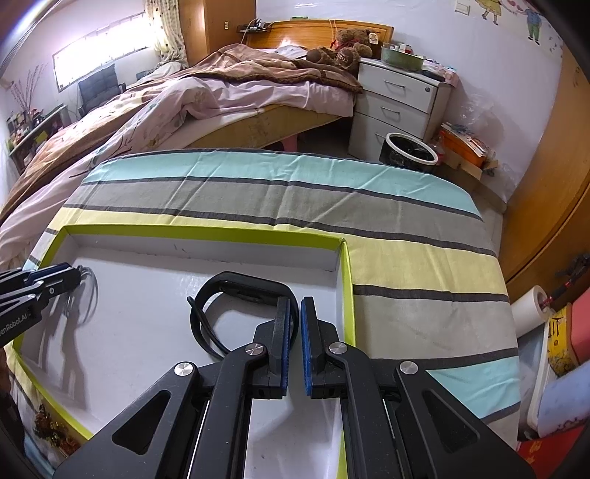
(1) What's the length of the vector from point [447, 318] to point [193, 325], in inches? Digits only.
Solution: 6.7
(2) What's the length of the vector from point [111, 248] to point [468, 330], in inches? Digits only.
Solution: 12.1
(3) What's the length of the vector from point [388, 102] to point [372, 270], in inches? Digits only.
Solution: 41.0
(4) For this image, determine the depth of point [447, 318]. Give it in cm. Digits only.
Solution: 13.1
